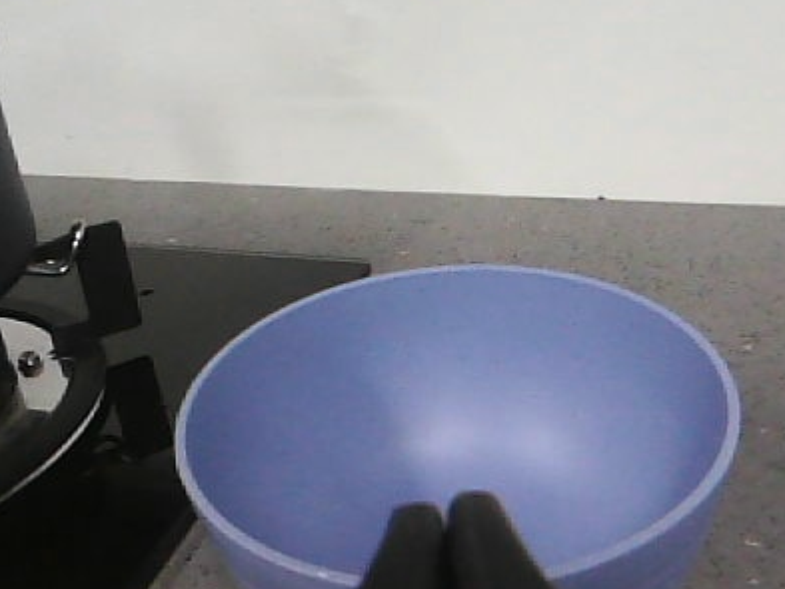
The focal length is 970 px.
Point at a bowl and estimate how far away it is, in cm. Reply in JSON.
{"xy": [550, 390], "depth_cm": 33.0}
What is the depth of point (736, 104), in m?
0.507
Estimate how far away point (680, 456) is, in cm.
27.6
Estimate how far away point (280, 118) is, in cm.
58.0
